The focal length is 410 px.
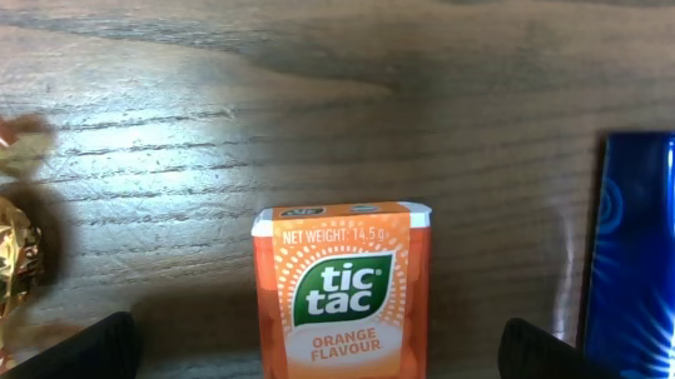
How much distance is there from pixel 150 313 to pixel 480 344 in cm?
8.6

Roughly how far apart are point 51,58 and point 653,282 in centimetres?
14.1

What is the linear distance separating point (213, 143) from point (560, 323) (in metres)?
0.104

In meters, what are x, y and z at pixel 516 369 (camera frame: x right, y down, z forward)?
(0.037, 0.037, 0.086)

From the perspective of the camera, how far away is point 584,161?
0.362 ft

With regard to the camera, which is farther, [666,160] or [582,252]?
[582,252]

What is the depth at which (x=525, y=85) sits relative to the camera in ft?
0.345

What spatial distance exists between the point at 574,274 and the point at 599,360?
0.022 meters

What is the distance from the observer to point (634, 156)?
94 mm

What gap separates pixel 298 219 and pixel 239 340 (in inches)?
1.55

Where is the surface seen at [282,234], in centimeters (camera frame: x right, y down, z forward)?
(-1.1, 0.9, 8.3)

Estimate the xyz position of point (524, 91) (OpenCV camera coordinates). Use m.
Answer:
(0.047, -0.025, 0.105)

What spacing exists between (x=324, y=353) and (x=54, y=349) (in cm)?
5.3

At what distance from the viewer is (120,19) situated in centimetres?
8.7

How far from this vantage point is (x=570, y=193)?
111 mm

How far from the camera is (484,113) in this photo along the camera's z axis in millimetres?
104

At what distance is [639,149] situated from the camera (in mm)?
93

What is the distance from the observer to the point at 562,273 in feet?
0.371

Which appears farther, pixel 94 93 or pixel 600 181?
pixel 600 181

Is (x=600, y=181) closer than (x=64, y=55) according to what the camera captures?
No

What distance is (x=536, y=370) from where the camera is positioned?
0.079 m
